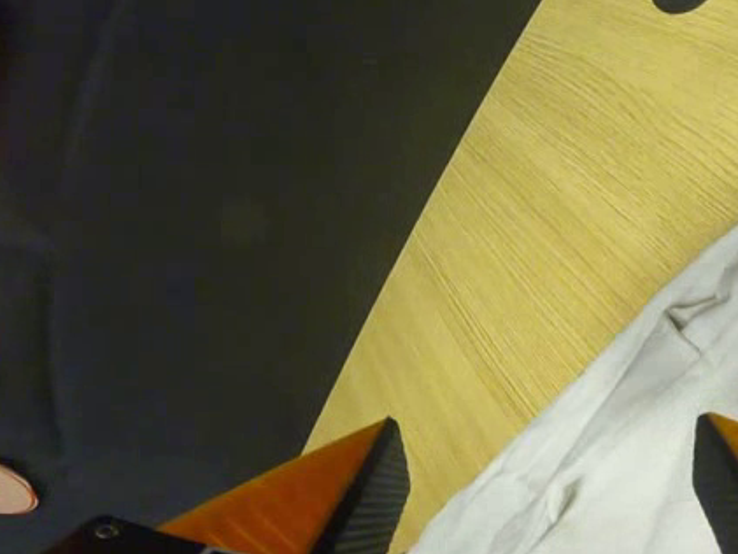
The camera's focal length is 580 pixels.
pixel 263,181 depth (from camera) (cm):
40.8
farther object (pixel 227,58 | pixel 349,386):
pixel 349,386
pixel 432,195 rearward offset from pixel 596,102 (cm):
16.8
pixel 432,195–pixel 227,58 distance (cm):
25.3
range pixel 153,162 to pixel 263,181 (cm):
9.0
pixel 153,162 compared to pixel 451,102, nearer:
pixel 153,162
